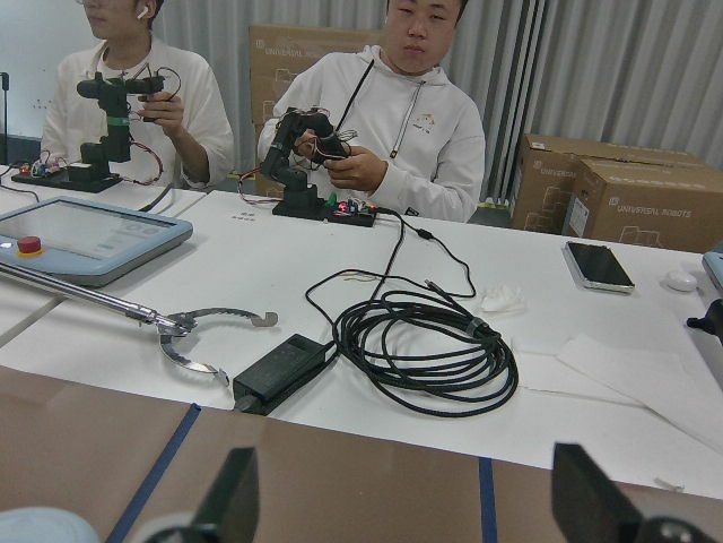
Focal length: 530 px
For this image, determine the depth of the spot at (268, 306). A rough figure will do.
The camera is 729 mm from the spot at (268, 306).
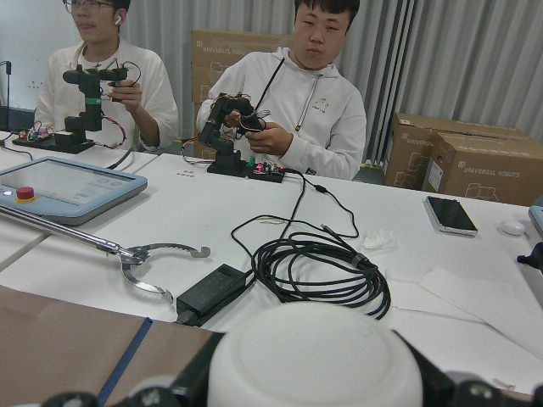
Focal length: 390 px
For this image, determine the depth of the spot at (220, 161). A rough figure will do.
The camera is 1030 mm from the spot at (220, 161).
